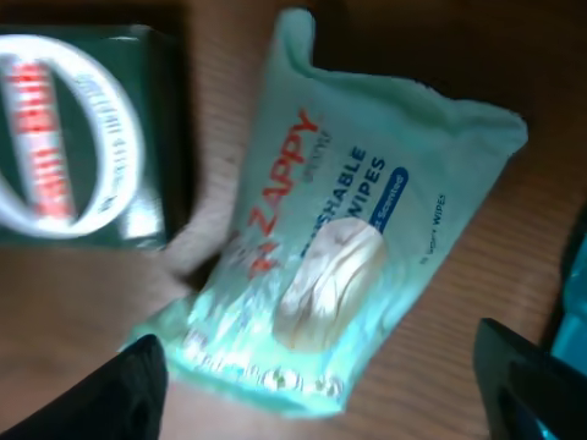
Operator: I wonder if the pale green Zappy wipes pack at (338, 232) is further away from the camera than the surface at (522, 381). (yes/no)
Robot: yes
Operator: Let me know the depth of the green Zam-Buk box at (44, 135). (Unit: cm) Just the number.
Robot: 10.9
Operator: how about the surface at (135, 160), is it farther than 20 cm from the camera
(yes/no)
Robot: no
